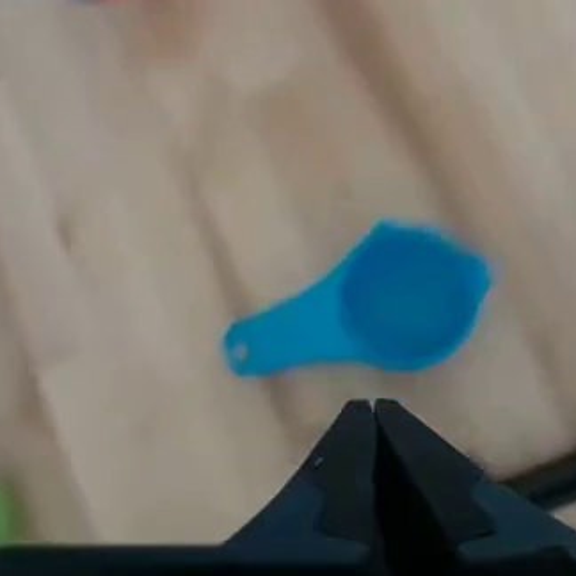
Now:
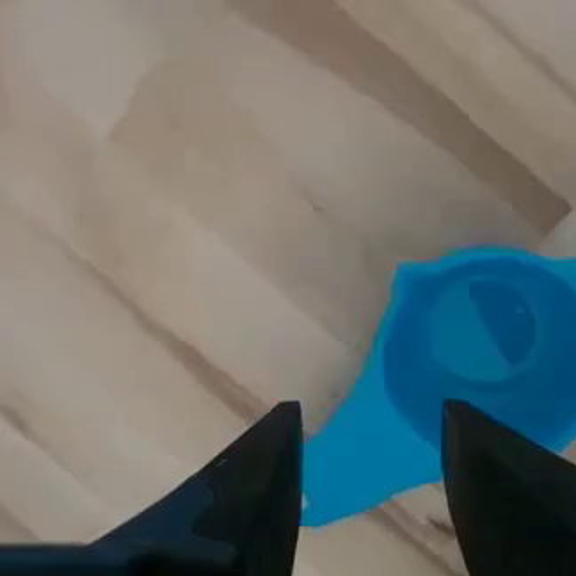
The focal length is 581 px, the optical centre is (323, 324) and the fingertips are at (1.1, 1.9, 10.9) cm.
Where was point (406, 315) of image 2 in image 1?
[371, 249]
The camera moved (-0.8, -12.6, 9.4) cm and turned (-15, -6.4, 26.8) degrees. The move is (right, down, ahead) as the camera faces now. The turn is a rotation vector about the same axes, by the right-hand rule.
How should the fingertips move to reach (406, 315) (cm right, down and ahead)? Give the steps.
In image 1: (371, 249)
Lens distortion: small
With the camera's turn undone = (371, 249) rotated by (15, 6.4, -26.8) degrees = (361, 58)
Disparity in y = 58 - 315 = -257 px
Pixels from centre = 58 - 324 = -266 px
Depth = (focal length * move down - pixels from centre * move ahead) / disparity = (581 * (-12.6) - (-266) * 9.4) / (-257) = (-7320.6 - (-2500.4)) / (-257) = -4820.2 / (-257) = 18.8 cm
Right of the camera = (x - centre x) * depth / focal length = (406 - 323) * 18.8 / 581 = 2.7 cm
Down from the camera = (y - centre y) * depth / focal length = (315 - 324) * 18.8 / 581 = -0.3 cm
From the fingertips = (right, down, depth) - fingertips = (2.7, -0.3, 18.8) - (1.1, 1.9, 10.9) = (1.6, -2.2, 7.9) cm
Between the fingers? no
